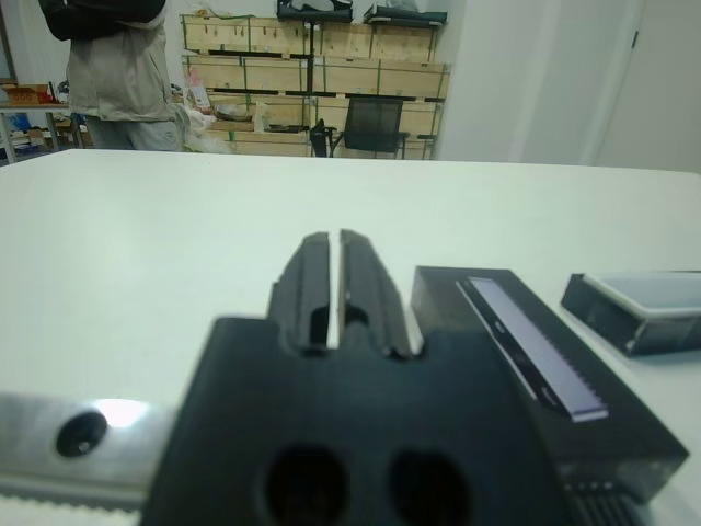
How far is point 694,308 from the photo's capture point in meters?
0.13

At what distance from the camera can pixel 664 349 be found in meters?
0.14

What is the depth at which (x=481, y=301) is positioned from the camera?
0.13 m

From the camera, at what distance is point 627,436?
0.08 m

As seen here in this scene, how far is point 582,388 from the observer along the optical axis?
93 millimetres

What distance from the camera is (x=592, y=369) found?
0.10 m

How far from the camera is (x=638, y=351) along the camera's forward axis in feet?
0.44

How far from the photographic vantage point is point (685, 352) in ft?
0.45

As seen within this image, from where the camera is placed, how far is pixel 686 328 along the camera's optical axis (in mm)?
132

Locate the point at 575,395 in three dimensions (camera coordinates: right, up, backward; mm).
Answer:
(69, -37, -92)
